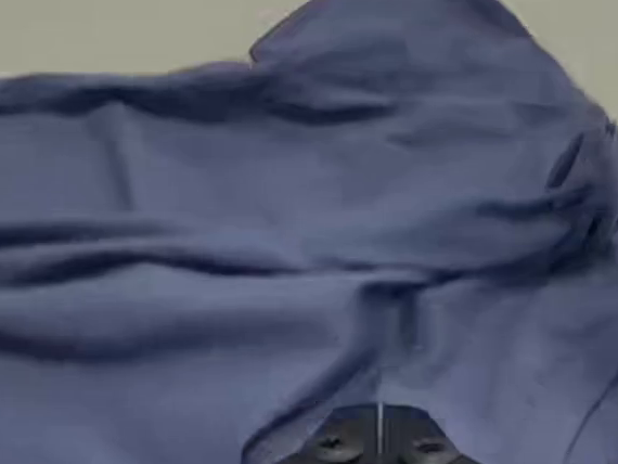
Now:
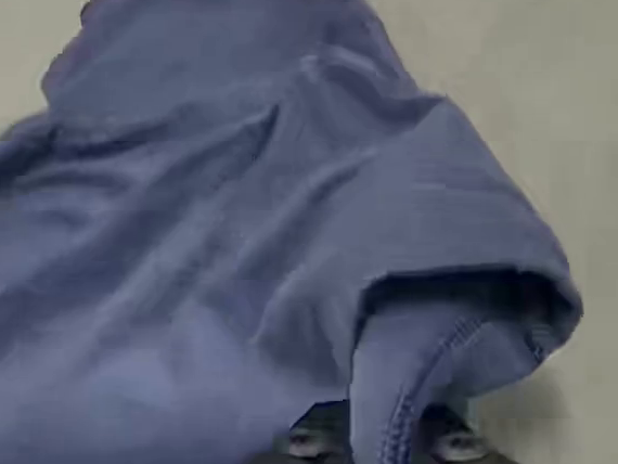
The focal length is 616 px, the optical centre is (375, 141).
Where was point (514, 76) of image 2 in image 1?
out of view
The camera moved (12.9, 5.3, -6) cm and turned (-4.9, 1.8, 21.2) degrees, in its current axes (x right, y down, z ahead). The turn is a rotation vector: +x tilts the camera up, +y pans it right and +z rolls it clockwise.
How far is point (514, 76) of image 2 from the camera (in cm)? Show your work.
In image 1: out of view, so can't triangulate
Depth by eye ≈ 24.7 cm
